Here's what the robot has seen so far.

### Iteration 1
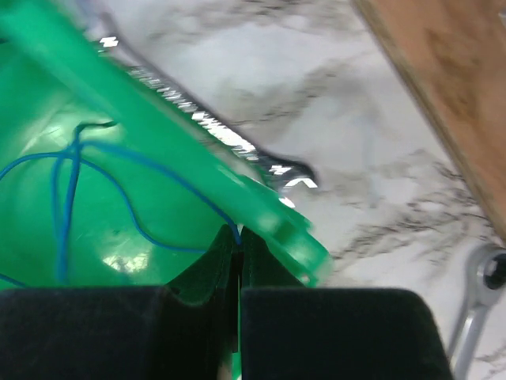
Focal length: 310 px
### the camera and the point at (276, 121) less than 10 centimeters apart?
no

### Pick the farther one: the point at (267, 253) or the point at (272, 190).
the point at (272, 190)

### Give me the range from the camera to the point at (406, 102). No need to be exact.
18 centimeters

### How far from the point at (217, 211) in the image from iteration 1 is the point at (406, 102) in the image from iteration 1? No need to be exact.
13 centimeters


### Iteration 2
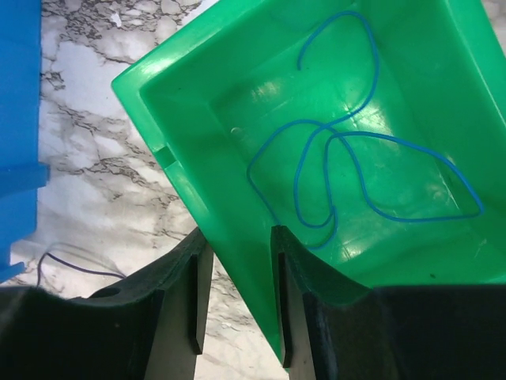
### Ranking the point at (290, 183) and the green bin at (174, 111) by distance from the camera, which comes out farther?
the point at (290, 183)


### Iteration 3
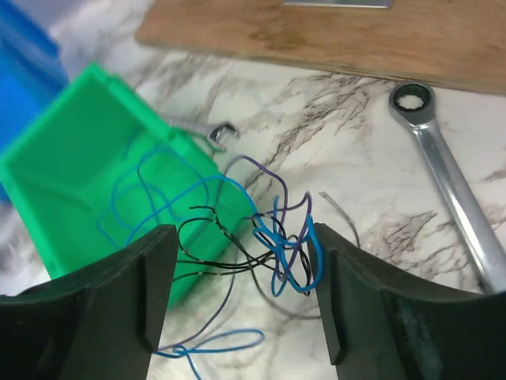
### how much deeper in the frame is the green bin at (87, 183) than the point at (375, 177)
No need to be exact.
8 centimeters


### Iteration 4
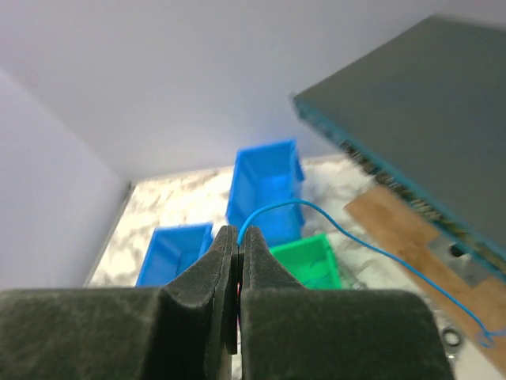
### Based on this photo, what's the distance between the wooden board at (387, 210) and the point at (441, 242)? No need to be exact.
12 centimeters

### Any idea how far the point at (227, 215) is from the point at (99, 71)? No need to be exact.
47 centimeters


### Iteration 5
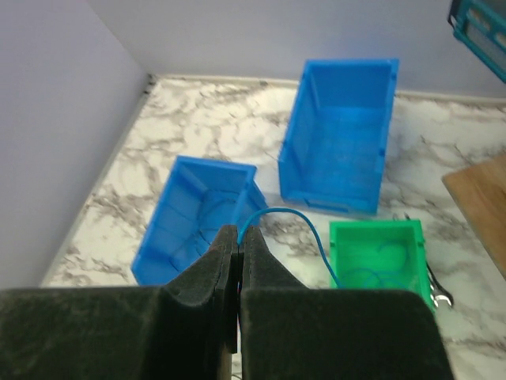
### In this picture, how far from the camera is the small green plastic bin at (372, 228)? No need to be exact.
43 centimeters

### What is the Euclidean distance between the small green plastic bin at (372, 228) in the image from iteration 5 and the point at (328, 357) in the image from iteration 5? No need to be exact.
43 centimeters

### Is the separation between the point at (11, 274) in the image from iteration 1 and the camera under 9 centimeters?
no

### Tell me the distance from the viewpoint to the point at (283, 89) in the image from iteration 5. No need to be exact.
68 centimeters

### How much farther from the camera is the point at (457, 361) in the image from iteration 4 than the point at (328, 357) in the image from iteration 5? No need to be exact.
44 centimeters

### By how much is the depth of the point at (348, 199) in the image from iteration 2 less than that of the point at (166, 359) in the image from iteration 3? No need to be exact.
5 centimeters

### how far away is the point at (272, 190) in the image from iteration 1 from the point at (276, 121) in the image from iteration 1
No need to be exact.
4 centimeters

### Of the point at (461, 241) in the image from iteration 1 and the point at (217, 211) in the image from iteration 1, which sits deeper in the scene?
the point at (461, 241) in the image from iteration 1

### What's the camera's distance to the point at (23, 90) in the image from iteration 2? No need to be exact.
19 centimeters

